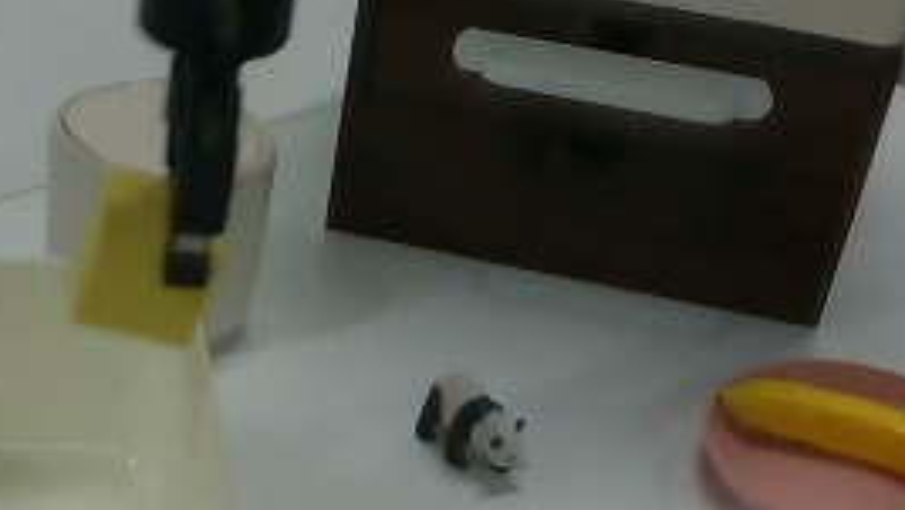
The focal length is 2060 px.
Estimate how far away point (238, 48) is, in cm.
94.6
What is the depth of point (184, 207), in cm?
96.4
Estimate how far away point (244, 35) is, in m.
0.942
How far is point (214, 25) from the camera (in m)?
0.938
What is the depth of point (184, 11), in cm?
93.8
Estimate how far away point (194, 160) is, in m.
0.944
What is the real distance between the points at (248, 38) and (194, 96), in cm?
3.7
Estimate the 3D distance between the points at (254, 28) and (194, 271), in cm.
13.0
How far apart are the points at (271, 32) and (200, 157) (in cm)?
6.7
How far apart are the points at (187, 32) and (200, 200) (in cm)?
8.5
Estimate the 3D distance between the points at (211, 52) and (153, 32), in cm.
3.0
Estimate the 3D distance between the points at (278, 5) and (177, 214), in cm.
10.8
